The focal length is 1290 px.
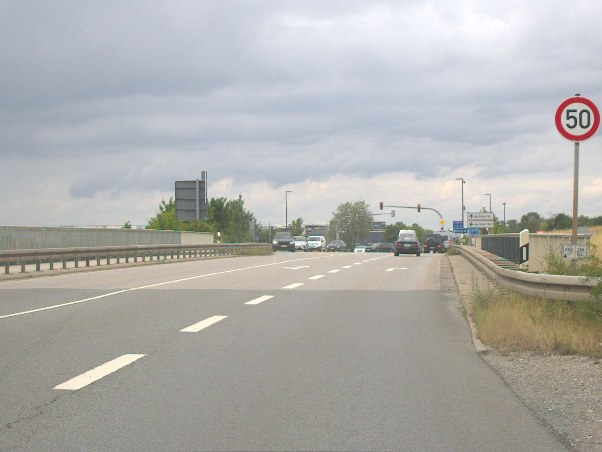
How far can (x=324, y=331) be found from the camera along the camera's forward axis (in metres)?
17.4

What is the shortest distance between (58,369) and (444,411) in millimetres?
4291

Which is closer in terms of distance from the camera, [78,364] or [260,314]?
[78,364]

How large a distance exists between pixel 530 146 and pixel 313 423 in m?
8.40

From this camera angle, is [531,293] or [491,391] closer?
[491,391]

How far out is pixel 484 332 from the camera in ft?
52.8

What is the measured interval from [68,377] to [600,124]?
808 centimetres

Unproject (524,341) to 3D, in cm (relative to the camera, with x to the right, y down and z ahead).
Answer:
(254, 130, 1468)

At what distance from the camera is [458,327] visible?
18.0 meters

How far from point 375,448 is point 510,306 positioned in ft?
26.9

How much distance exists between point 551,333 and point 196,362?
412 cm

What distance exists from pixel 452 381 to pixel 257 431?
3.41m

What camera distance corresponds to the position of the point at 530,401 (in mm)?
11082

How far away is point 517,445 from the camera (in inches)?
339

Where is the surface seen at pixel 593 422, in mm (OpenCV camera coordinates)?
(2246, 1495, 9936)

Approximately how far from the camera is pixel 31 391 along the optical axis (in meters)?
11.2

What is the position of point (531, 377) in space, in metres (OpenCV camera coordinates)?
(2.27, 1.48, 12.75)

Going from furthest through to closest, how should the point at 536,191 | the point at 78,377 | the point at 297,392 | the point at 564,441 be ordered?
the point at 536,191, the point at 78,377, the point at 297,392, the point at 564,441

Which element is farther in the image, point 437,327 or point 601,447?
point 437,327

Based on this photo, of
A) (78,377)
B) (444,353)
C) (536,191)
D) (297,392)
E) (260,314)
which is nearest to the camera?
(297,392)

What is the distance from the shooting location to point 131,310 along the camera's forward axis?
2076 cm

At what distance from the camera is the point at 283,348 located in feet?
49.0

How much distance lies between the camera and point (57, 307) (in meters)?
21.8
